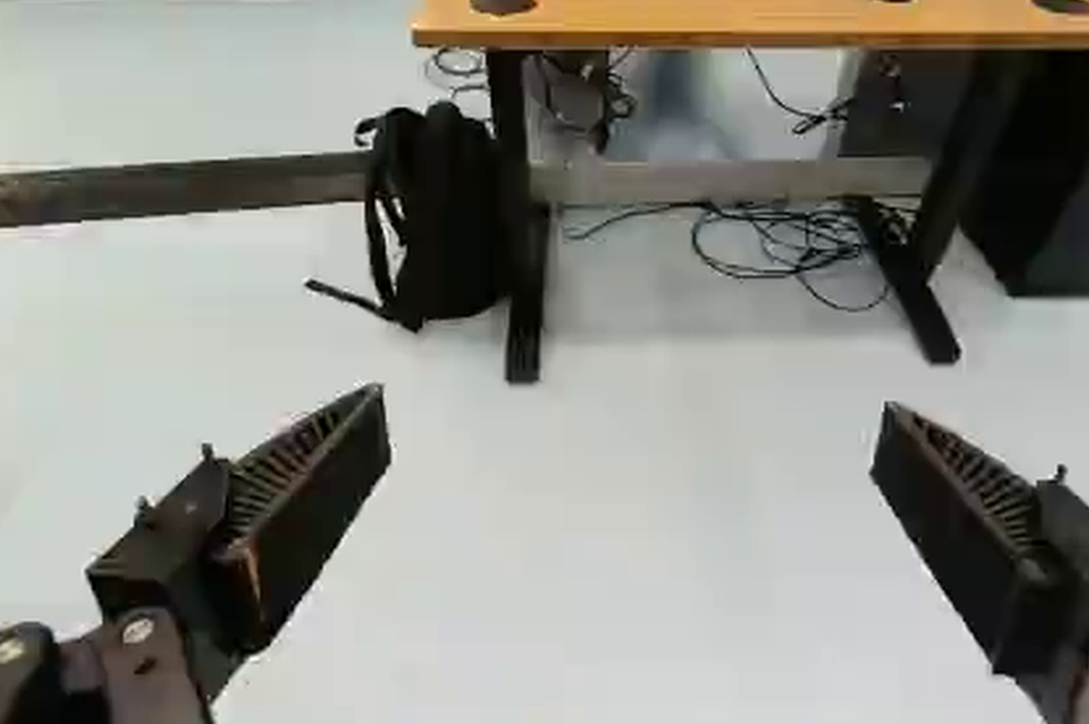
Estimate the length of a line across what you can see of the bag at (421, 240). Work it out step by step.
Actual size ≈ 43.3 cm
Opposite edges: (395, 322), (461, 115)
Size in pixels = sqrt((461 - 395)^2 + (322 - 115)^2) = 217 px
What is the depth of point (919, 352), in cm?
125.1
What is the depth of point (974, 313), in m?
1.348
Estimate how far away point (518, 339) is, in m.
1.194
